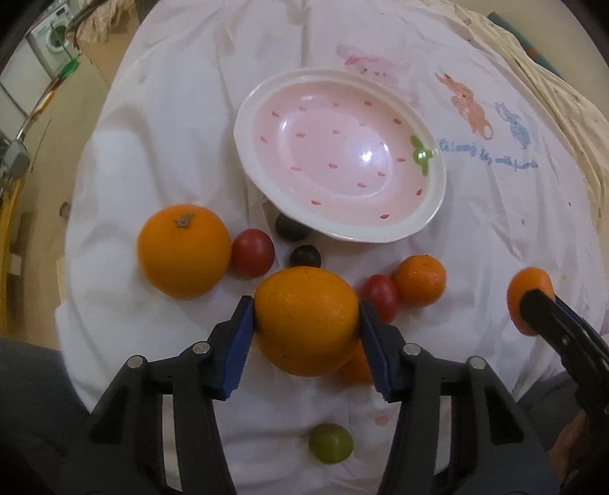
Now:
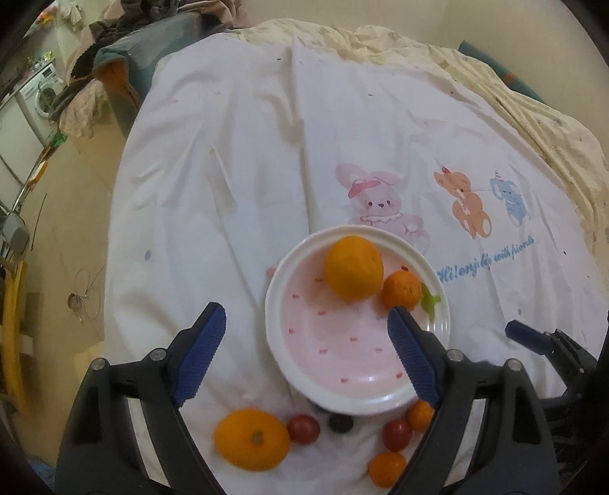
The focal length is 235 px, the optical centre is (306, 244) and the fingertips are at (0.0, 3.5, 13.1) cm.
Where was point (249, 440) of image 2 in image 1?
[174, 222]
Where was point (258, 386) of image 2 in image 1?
[212, 188]
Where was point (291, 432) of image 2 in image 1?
[236, 247]
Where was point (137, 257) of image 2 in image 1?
[132, 83]
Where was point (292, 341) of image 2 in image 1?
[262, 148]
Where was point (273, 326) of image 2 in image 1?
[244, 128]
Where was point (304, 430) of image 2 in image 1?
[253, 249]
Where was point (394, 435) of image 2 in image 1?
[376, 298]
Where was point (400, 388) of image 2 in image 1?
[387, 225]
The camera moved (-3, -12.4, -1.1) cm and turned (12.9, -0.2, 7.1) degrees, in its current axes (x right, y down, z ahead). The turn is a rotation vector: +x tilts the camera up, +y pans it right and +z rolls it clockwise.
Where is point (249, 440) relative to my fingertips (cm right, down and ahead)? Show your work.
In image 1: (174, 222)
Lens distortion: too large to triangulate
Depth ≈ 12.6 cm
Right of the camera ≈ -4.2 cm
Down from the camera ≈ 14.6 cm
Offset = (right, down, depth) − fingertips = (-4.2, 14.6, 12.6) − (0.0, 3.5, 13.1) = (-4.2, 11.1, -0.5) cm
Between the fingers? no
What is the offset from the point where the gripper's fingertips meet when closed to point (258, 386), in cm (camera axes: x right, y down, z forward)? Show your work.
In image 1: (212, 188)
Lens distortion: too large to triangulate
Depth ≈ 18.2 cm
Right of the camera ≈ -4.3 cm
Down from the camera ≈ 12.9 cm
Offset = (right, down, depth) − fingertips = (-4.3, 12.9, 18.2) − (0.0, 3.5, 13.1) = (-4.3, 9.4, 5.1) cm
Between the fingers? no
